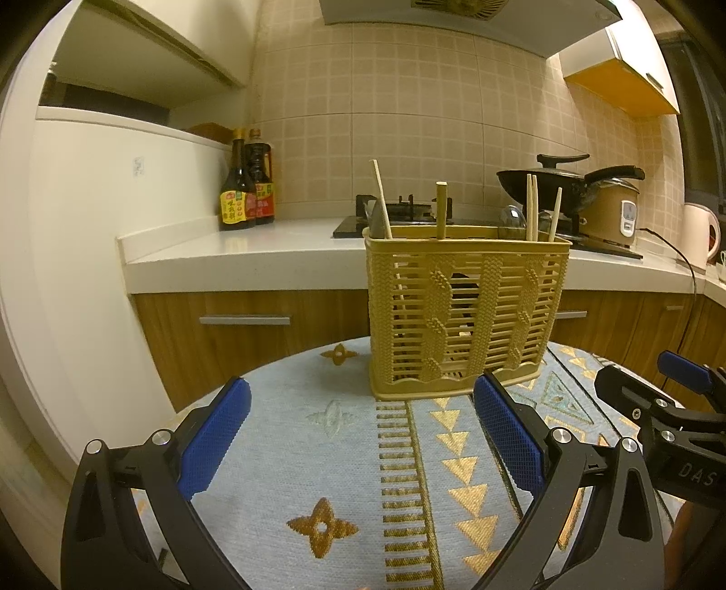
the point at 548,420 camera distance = 19.0 cm
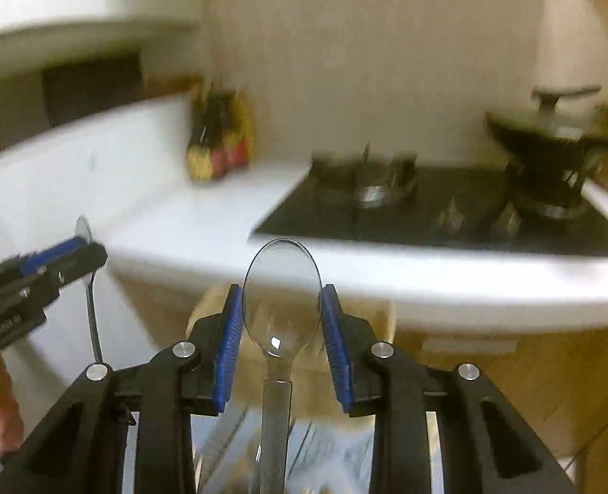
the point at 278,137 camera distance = 87.6 cm
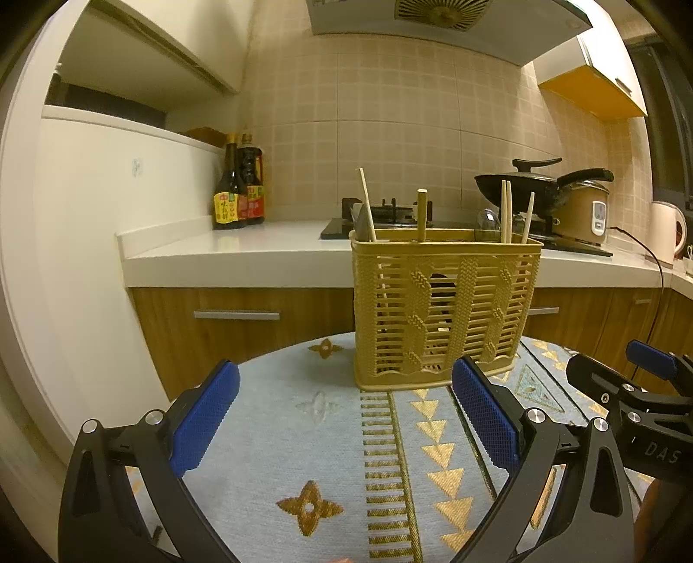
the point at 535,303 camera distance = 36.4 cm
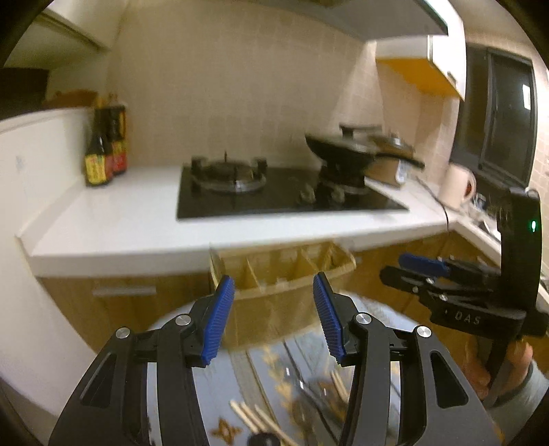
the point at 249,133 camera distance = 80.2 cm
